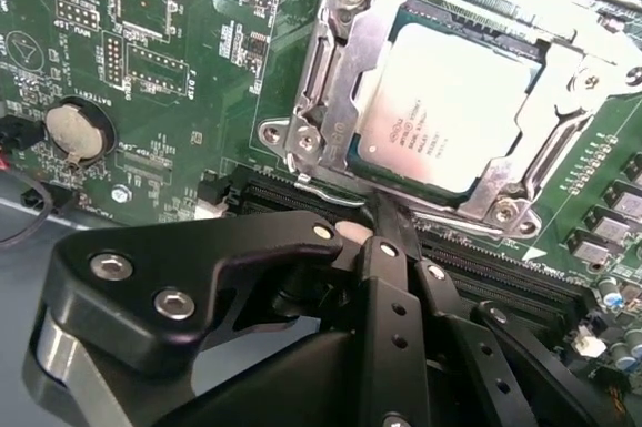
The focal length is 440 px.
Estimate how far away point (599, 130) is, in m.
0.13
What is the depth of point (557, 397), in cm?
9.7
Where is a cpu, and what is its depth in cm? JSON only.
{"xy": [444, 111], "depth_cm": 12.8}
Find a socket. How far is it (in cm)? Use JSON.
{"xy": [334, 84], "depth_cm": 13.0}
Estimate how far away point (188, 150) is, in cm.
15.8
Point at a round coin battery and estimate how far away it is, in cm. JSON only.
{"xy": [77, 132], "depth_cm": 15.3}
